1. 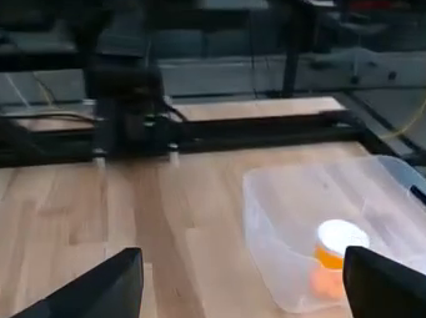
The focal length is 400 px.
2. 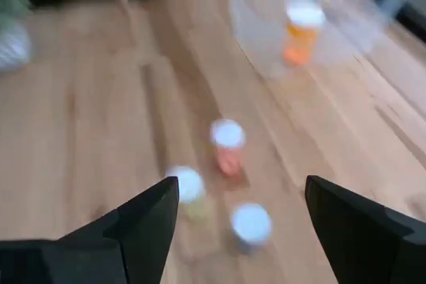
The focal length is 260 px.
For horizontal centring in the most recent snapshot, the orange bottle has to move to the left.
